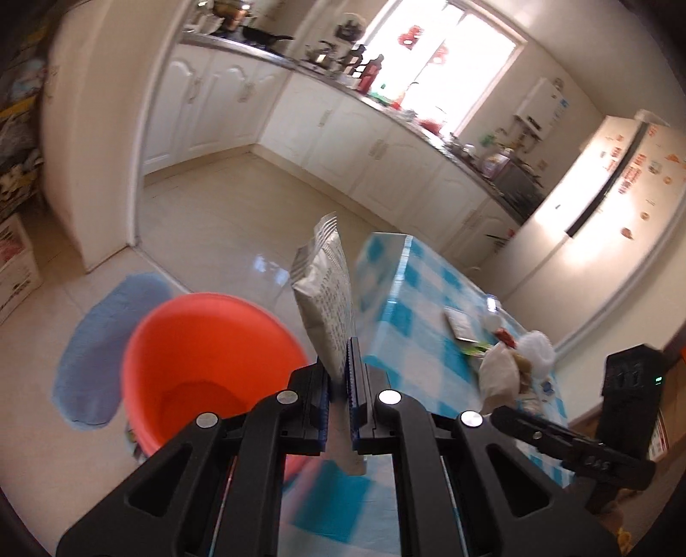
Looking at this photo, what's the depth of point (356, 495)?
Point (356, 495) is at a depth of 5.1 in.
Are the camera and point (500, 238) more than 30 in apart?
yes
So how far away from us is point (344, 305) in this picture?
From the look of it, point (344, 305) is 4.2 in from the camera.
I'd like the distance from the camera to point (310, 114).
In this image, the depth of point (310, 114) is roughly 61.0 in.
Compared with point (247, 457), is point (170, 349) farther from the camera?
yes
Give the depth of point (325, 55) relative to the camera.
The depth of point (325, 55) is 57.6 in.
Roughly how far is point (310, 114) from point (356, 495) in the actual scene?
The real-world distance between point (310, 114) and point (356, 495) is approximately 75.7 in.
